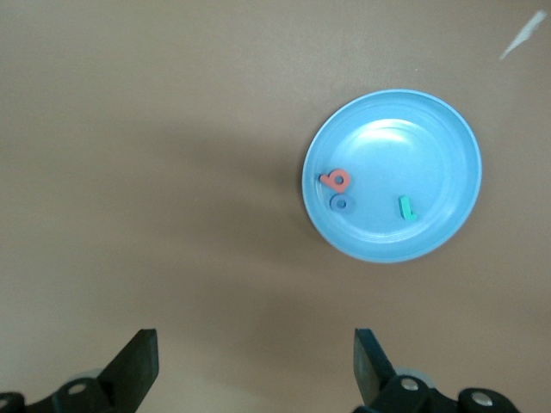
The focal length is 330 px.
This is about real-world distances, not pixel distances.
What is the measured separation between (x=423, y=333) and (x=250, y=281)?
245 mm

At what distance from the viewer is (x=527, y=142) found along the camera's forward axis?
37.7cm

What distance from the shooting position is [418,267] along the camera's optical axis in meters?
0.43

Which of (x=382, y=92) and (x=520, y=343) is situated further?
(x=520, y=343)

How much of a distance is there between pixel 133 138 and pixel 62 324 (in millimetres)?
304

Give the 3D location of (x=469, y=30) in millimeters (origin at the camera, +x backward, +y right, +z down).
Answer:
(-348, 202, -190)

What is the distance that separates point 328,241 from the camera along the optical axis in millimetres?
400

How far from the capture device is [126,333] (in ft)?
1.58

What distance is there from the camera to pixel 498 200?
0.40 m

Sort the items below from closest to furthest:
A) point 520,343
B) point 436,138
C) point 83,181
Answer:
point 436,138
point 83,181
point 520,343

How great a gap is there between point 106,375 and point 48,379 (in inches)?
21.38

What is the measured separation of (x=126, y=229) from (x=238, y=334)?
0.21 m

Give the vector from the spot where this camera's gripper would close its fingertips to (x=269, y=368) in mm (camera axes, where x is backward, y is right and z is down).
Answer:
(-318, -2, 168)

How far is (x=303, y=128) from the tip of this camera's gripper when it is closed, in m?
0.28

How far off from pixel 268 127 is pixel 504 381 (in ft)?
1.57

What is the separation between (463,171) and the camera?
14.80 inches

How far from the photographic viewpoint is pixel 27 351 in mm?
504

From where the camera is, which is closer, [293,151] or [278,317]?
[293,151]

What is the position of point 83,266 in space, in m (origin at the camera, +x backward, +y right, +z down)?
(-0.455, -0.267, 0.077)

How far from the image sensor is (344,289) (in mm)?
440

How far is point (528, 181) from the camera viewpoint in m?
0.39

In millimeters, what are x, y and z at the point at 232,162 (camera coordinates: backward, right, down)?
(-403, -55, -58)

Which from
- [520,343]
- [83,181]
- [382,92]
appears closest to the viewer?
[382,92]

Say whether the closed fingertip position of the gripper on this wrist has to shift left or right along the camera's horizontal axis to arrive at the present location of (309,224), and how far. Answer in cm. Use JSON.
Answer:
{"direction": "right", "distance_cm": 4.9}

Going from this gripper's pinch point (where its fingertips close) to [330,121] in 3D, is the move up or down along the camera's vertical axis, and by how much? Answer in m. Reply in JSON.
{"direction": "up", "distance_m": 0.159}

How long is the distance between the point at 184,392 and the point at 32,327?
24.6 cm

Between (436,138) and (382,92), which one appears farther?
(436,138)
